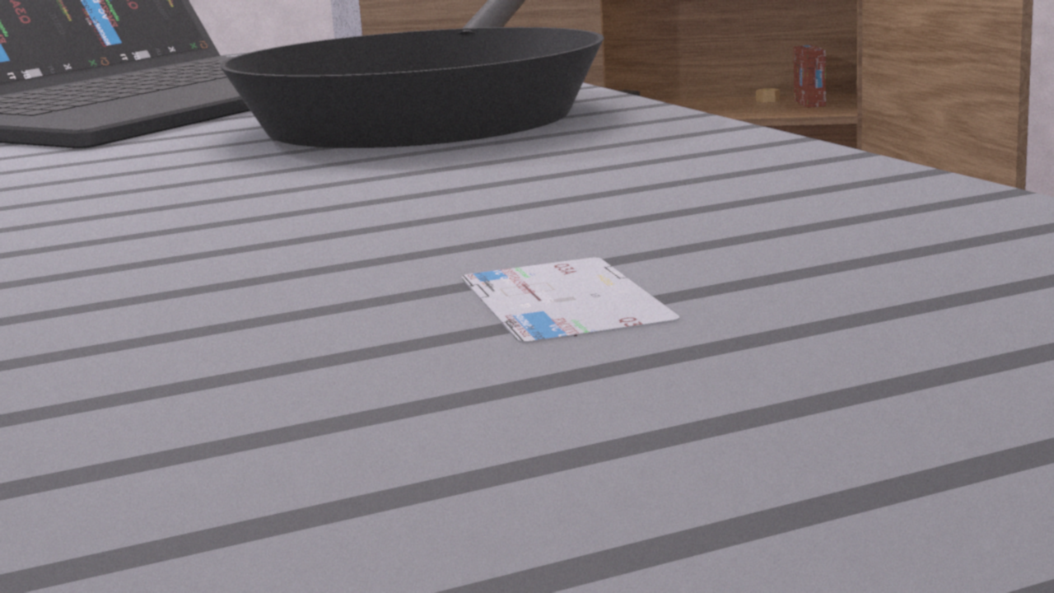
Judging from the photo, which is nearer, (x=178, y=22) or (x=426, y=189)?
(x=426, y=189)

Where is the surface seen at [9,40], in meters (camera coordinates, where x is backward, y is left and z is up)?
(-1.069, 0.404, 0.200)

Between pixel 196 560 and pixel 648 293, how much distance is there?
21.3cm

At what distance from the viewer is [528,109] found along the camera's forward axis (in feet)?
2.615

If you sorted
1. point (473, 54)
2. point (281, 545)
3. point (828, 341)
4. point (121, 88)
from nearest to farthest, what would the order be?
1. point (281, 545)
2. point (828, 341)
3. point (473, 54)
4. point (121, 88)

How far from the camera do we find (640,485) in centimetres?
32.2

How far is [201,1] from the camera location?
4355 mm

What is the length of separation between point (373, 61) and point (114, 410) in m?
0.603

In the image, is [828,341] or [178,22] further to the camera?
[178,22]

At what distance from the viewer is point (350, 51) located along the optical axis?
3.147ft

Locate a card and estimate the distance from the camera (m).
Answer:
(566, 300), 0.468 m

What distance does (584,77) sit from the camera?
841 mm

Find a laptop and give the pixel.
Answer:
(106, 72)

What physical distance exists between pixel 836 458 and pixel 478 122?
484 millimetres

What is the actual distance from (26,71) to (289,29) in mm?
3337

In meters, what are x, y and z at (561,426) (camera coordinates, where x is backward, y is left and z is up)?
(-0.361, -0.009, -0.034)

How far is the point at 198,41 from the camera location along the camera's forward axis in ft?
3.972

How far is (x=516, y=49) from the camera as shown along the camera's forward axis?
3.114 feet

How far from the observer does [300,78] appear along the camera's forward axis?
0.762 meters
